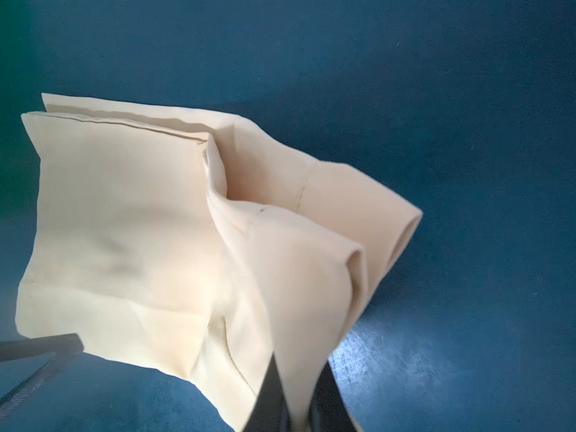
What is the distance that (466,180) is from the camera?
17.2 centimetres

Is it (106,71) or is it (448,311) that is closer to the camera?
(448,311)

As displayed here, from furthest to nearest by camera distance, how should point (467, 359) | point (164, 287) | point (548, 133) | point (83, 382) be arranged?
point (83, 382) → point (164, 287) → point (467, 359) → point (548, 133)

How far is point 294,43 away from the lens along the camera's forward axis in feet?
0.658

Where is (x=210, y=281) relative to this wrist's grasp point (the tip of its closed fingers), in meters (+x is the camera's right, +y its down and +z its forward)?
(-0.071, 0.007, 0.128)

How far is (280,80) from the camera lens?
205mm

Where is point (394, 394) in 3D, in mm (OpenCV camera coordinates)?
(85, 133, 194)

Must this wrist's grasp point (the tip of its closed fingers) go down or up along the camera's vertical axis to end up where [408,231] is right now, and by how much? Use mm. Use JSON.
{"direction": "up", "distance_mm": 37}

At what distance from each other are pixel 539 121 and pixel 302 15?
190 millimetres

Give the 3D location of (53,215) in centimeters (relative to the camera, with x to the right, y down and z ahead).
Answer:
(-25.5, -0.1, 27.1)

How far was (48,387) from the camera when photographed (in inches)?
11.97

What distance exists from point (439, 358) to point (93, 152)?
35.8 cm

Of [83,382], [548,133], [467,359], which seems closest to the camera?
[548,133]

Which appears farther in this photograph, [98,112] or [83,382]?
[83,382]

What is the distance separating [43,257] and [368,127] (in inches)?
14.09

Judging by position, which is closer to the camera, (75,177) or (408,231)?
(408,231)

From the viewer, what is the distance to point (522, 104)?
0.526 feet

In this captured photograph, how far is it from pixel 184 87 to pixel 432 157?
22.5 centimetres

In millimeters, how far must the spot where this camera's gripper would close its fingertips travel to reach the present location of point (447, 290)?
145

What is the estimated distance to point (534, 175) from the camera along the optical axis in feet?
0.527

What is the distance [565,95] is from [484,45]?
61mm

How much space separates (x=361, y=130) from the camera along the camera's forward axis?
19.0 cm

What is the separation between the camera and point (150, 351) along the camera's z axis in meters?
0.251

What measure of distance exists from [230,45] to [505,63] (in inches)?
8.47

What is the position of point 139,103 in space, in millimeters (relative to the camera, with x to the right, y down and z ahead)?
(-149, -106, 245)

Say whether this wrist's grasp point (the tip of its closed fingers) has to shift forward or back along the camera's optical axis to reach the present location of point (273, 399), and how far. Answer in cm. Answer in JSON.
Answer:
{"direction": "back", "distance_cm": 3.1}

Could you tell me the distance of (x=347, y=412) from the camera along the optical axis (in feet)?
0.200
